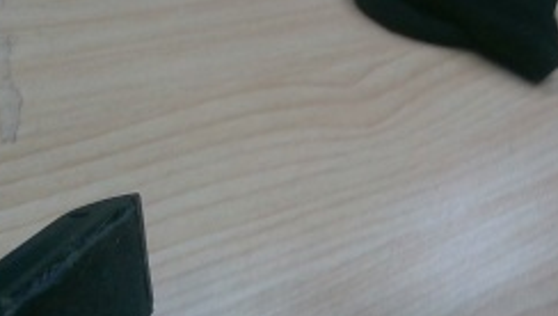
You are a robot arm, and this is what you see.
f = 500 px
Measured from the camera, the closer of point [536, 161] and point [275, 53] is point [536, 161].
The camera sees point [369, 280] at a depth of 13.2 cm.
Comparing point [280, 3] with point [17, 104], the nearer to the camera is point [17, 104].
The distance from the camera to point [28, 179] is 16.3 cm.
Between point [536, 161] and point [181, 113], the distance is 12.6 cm.
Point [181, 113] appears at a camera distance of 18.4 cm.
